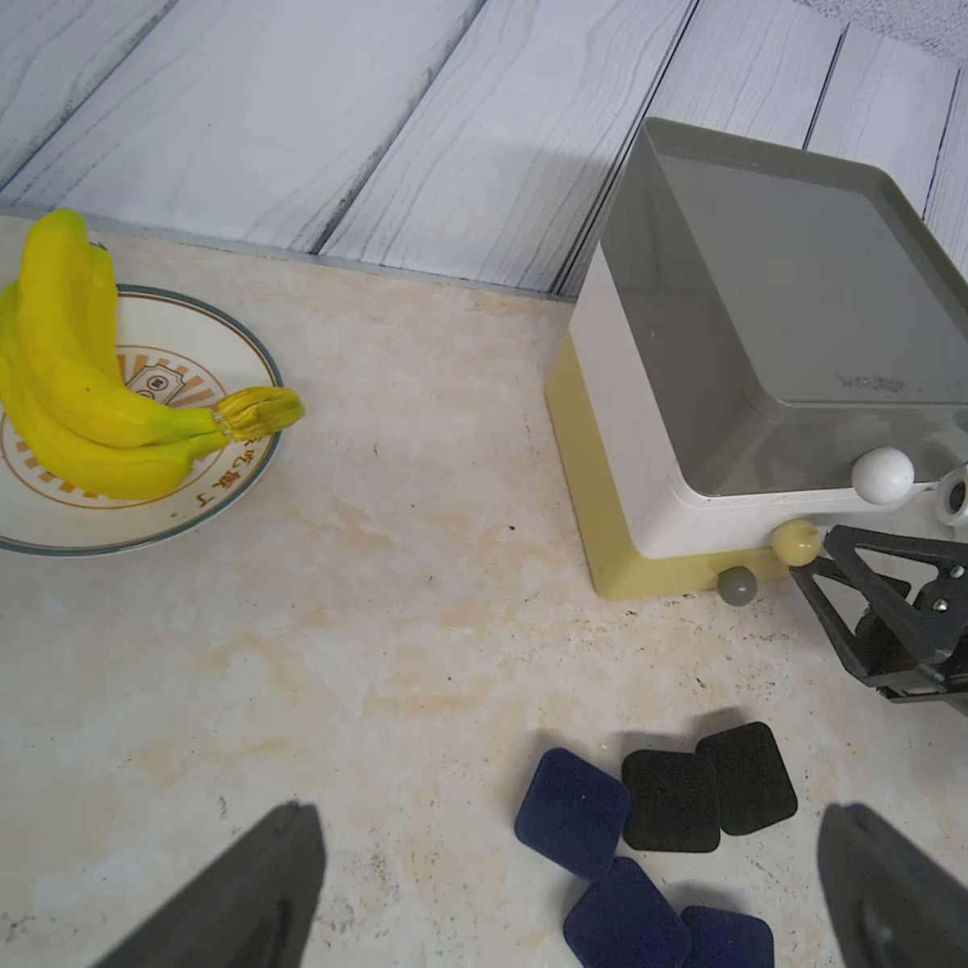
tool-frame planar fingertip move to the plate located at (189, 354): left 0.258 metres, then up 0.007 metres
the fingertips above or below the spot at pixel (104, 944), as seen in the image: above
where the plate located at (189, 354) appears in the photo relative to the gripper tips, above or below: above
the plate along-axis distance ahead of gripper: 0.327 metres
